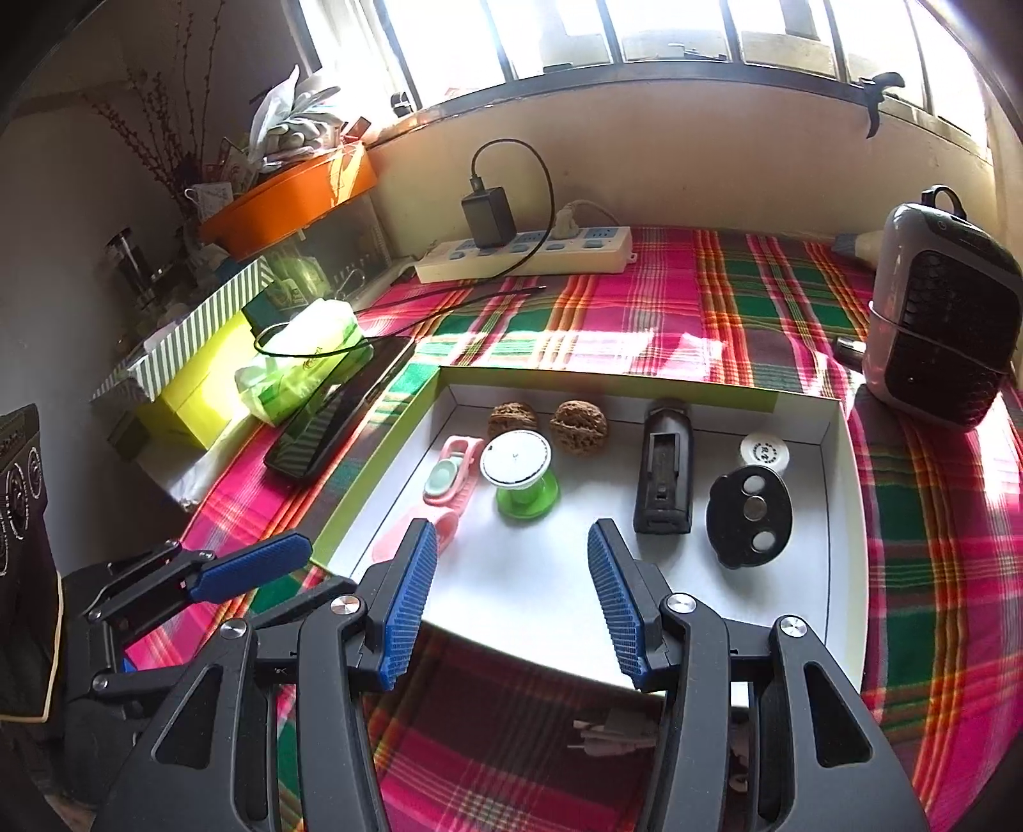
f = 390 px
Right or left: which direction should I push the dark phone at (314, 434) to widen its gap from the photo's centre line?
Answer: left
Sweeping your eyes right to left across the picture, which one do you see second, the white lid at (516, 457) or the dark phone?
Answer: the dark phone
Judging sizes from this photo as if everything were the same distance away, would you overestimate or underestimate the size of the white lid relative to the dark phone?
Answer: overestimate
If the dark phone were picked up and set down right beside the white lid, would it have moved mostly away from the camera or toward the camera?
Answer: toward the camera
